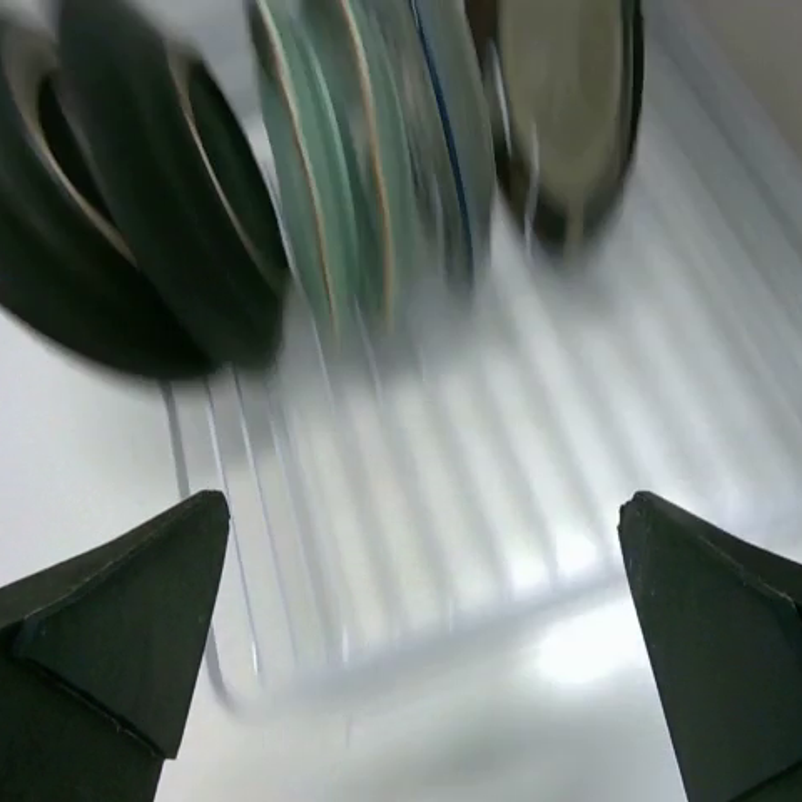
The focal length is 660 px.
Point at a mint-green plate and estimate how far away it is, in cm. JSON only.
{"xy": [294, 92], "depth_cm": 26.2}
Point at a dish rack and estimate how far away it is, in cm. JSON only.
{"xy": [428, 480], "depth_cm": 37.7}
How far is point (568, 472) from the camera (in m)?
0.359
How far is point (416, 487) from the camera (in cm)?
37.8
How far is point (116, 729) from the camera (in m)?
0.095
